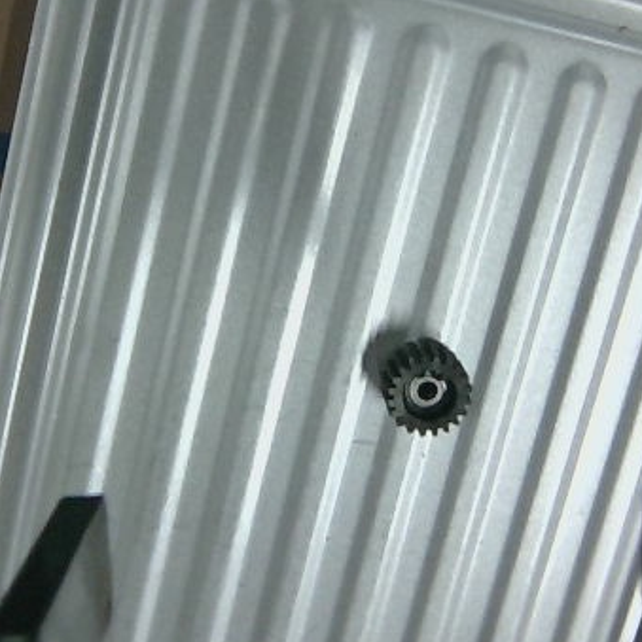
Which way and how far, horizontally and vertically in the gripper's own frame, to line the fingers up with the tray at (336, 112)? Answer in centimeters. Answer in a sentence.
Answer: To line the gripper up with the tray at (336, 112) in its own frame, it should move 0.4 cm left and 7.1 cm up.
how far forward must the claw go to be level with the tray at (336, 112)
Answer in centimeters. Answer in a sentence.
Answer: Projected onto the approach axis, the distance from the fingertips to the tray at (336, 112) comes to 6.5 cm.
